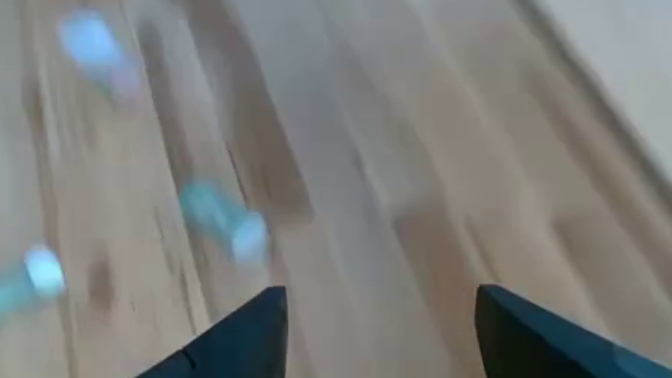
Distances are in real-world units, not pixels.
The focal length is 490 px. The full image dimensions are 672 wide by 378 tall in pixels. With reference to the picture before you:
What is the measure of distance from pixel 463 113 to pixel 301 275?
163 mm

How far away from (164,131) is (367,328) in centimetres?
21.3

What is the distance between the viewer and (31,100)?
40.6cm

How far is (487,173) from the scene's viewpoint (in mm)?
334

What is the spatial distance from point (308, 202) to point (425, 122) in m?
0.102

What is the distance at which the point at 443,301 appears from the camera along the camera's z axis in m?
0.299

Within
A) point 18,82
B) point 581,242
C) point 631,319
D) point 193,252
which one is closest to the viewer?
point 631,319

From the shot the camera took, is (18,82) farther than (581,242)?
Yes

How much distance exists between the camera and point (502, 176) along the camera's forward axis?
1.088 feet

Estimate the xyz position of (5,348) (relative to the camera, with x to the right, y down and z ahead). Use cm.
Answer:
(-21.5, 10.3, 31.5)

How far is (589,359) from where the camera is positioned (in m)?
0.069

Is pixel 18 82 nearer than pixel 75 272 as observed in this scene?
No

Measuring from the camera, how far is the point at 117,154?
37.3 centimetres

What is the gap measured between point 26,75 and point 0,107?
0.034 m

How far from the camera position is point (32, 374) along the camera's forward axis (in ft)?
1.003

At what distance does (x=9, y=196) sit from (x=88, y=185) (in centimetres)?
6.1

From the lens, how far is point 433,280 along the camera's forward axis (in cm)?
30.6

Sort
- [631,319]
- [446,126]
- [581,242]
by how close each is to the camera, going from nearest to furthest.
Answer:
[631,319] < [581,242] < [446,126]

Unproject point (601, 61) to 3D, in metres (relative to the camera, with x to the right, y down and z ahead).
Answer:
(0.195, -0.093, 0.363)

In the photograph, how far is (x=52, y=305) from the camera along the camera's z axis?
324 mm

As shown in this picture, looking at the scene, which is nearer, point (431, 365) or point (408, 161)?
point (431, 365)

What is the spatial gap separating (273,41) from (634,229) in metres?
0.296

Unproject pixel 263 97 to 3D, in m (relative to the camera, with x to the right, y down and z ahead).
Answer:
(-0.055, -0.069, 0.381)
